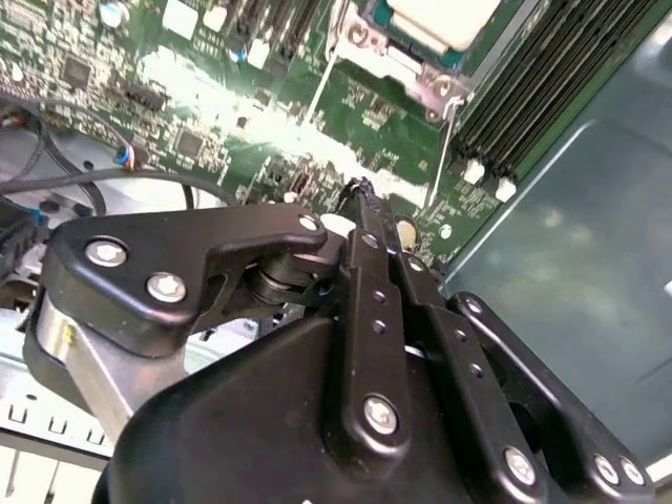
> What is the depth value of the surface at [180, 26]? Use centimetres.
Around 18.5 cm
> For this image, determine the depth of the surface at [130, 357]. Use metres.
Around 0.070 m
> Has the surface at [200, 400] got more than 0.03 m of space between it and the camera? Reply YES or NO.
YES
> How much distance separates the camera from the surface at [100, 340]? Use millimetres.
Around 69 mm
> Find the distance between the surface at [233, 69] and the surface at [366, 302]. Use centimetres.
Around 15.2 cm
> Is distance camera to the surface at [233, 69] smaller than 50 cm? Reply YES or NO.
YES
